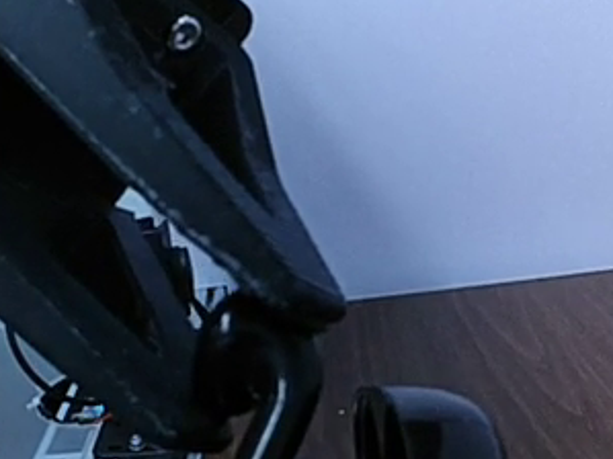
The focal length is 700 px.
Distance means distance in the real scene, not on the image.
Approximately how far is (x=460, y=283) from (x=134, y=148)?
712 millimetres

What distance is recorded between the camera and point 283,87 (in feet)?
2.259

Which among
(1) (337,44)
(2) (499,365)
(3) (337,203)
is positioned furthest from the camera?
(3) (337,203)

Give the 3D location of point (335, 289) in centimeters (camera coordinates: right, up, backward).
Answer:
(0.4, -0.7, -8.5)

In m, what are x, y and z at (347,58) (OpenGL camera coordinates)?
(0.042, 0.172, -0.685)

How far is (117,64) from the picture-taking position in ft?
0.268

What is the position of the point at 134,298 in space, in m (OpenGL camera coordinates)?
(-0.027, -0.011, -0.105)

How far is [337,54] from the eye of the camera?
26.92 inches

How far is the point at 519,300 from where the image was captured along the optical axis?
663mm

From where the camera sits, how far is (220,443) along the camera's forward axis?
0.087 metres

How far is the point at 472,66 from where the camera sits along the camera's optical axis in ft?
2.277

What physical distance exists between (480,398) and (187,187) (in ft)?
1.550

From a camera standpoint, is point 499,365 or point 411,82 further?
point 411,82

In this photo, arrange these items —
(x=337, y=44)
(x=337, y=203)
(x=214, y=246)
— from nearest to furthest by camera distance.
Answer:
1. (x=214, y=246)
2. (x=337, y=44)
3. (x=337, y=203)

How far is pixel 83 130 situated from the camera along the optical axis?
8.1cm

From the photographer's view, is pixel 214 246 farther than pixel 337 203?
No

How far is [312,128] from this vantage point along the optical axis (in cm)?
70.3

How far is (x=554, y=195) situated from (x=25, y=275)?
28.51 inches

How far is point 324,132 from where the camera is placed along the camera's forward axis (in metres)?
0.705

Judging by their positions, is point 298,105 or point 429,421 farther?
point 298,105

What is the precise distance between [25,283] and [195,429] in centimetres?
2.9

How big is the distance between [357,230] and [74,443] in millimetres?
373

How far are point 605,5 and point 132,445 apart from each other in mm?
635
